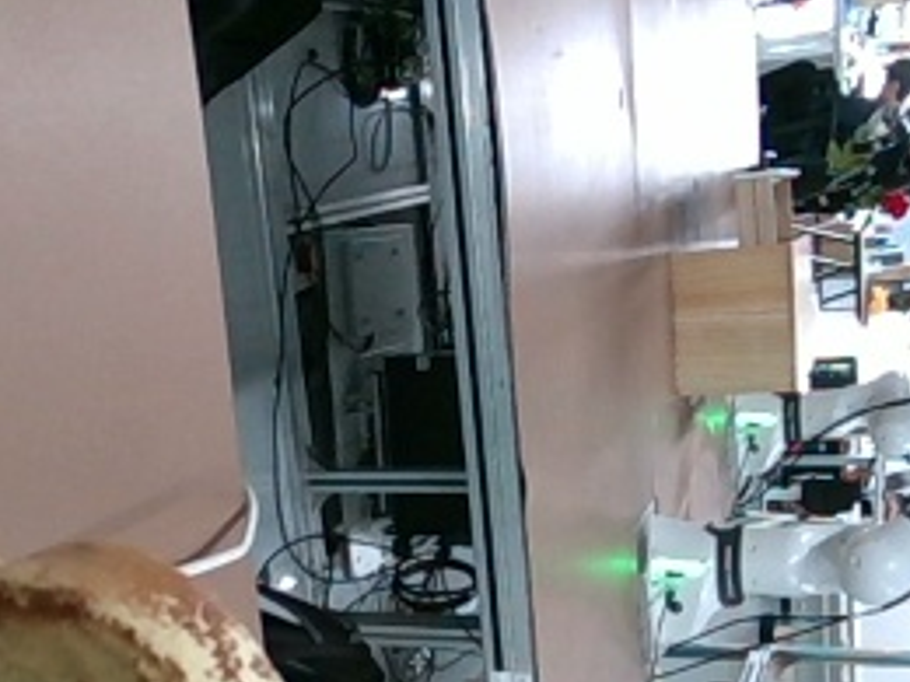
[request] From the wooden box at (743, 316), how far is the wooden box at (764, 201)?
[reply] Somewhere around 13.1 inches.
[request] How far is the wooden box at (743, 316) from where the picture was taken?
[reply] Its depth is about 90.6 inches.
